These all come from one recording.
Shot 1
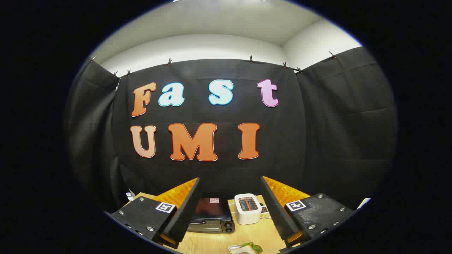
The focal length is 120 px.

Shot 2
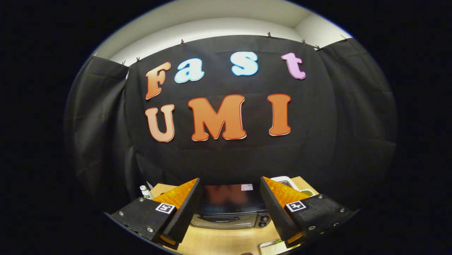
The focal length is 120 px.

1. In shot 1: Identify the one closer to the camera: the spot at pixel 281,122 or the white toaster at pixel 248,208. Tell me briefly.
The white toaster at pixel 248,208, I think.
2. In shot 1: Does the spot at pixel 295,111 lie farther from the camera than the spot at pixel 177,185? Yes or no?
Yes.
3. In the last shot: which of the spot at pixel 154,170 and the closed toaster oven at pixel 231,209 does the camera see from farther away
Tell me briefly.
Probably the spot at pixel 154,170.
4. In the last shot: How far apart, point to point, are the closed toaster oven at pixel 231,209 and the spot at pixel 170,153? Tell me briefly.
Around 649 mm.
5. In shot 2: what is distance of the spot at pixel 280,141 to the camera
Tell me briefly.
Maybe 692 mm.
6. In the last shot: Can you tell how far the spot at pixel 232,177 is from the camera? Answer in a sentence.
That's 740 mm.
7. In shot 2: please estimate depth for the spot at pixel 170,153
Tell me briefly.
About 764 mm.
